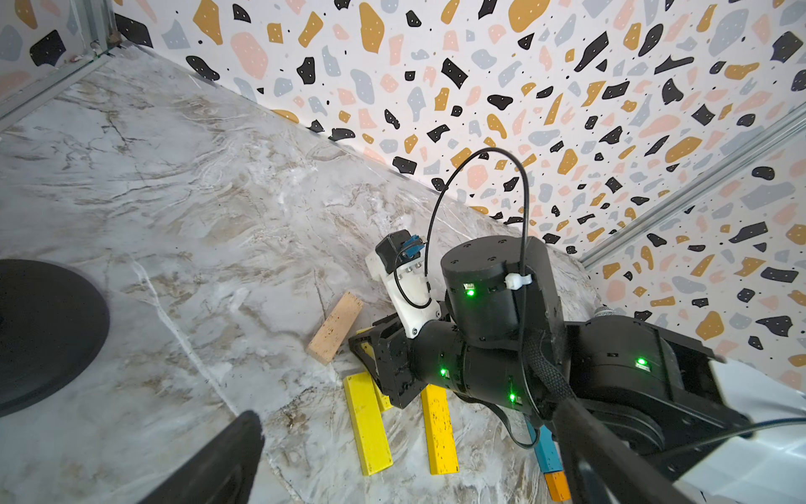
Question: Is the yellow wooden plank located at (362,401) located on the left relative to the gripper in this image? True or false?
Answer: true

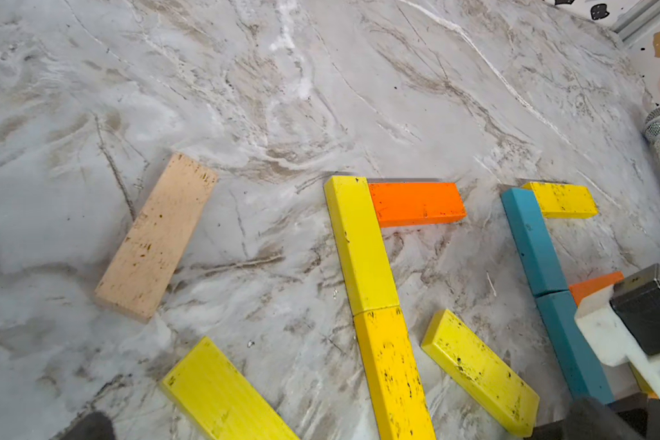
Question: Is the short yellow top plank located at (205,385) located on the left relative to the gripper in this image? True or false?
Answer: true

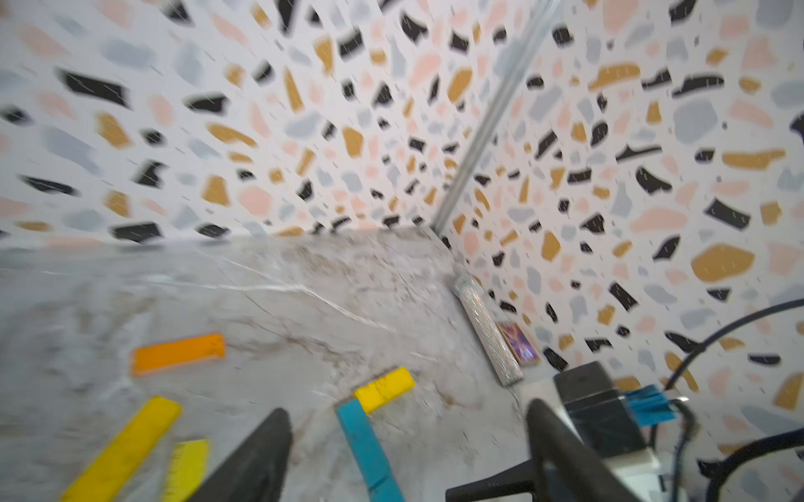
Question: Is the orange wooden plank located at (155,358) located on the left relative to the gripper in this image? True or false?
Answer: true

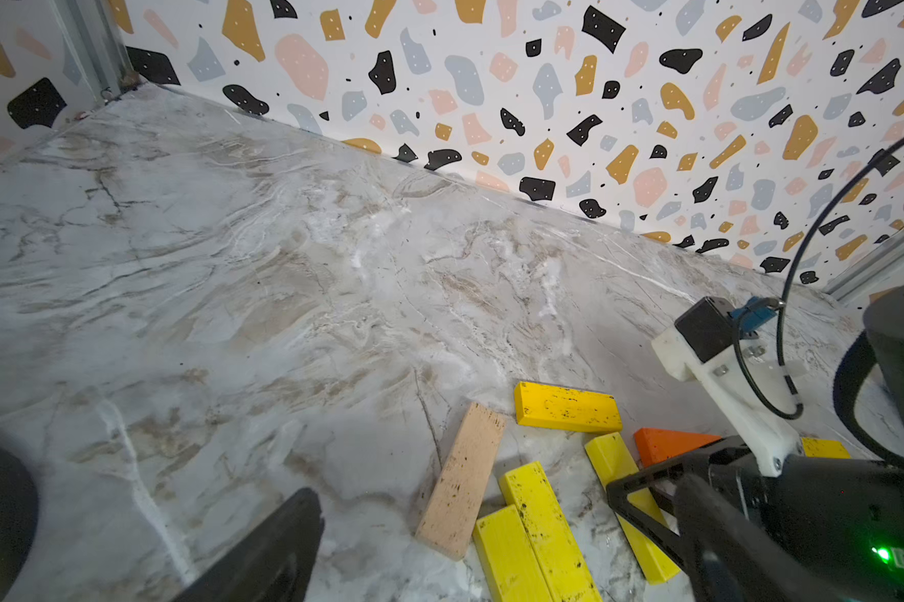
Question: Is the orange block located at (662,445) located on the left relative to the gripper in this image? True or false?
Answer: false

